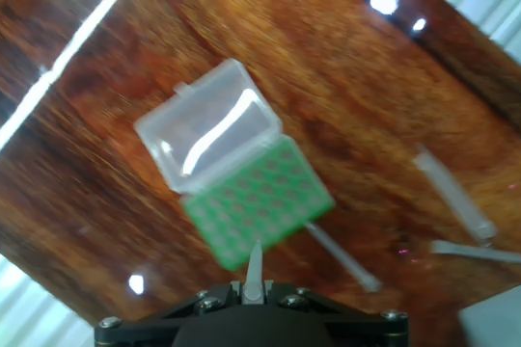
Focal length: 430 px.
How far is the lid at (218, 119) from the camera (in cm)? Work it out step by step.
Actual span ≈ 15.9 cm
Edges: (155, 161), (259, 93)
Apparent span = √((259 − 155)² + (161 − 93)²) = 124 px
Distance from the camera = focal length × actual span / apparent span = 430 × 15.9 / 124 = 55.1 cm
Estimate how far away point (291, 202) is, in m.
0.423
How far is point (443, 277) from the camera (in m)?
0.563
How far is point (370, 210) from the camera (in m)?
0.557
